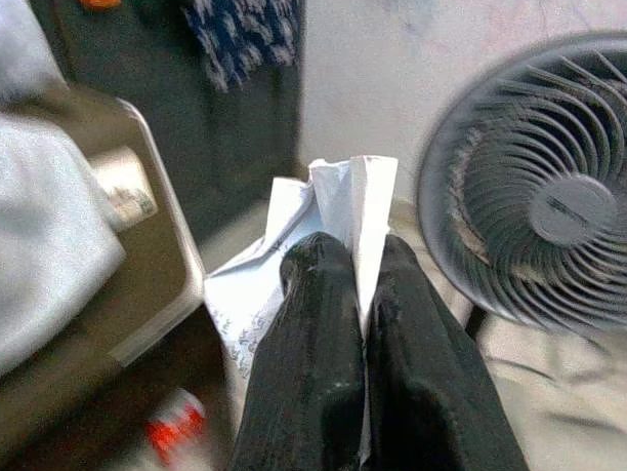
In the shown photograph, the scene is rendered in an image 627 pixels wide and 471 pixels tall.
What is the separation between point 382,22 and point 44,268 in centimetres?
117.4

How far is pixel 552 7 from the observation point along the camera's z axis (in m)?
0.99

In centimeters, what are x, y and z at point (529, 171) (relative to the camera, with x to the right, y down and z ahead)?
(18.4, -5.4, 35.4)

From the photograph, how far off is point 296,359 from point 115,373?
1.254 feet

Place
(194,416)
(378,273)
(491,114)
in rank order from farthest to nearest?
1. (194,416)
2. (491,114)
3. (378,273)

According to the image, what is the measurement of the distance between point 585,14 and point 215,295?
1191 millimetres

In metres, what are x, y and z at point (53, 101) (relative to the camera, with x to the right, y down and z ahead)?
(-0.240, -0.124, 0.388)

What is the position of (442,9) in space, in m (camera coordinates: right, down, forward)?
(0.340, -0.596, 1.100)

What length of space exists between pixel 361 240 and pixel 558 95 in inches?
12.84

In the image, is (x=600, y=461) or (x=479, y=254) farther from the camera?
(x=600, y=461)

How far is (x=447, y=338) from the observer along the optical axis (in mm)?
64

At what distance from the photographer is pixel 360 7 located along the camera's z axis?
1.20m

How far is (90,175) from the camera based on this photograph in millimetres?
314

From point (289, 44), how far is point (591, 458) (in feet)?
3.85

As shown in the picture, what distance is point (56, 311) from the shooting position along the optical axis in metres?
0.27

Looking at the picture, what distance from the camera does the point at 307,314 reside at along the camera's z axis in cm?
6.5

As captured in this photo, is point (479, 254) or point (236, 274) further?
point (479, 254)

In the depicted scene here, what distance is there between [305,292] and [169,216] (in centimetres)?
34.8

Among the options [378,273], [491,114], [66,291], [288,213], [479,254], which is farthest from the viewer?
[479,254]

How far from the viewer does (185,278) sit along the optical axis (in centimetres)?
41.5

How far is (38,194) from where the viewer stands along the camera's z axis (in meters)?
0.27

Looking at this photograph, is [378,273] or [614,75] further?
[614,75]

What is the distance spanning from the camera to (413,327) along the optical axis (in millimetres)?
64
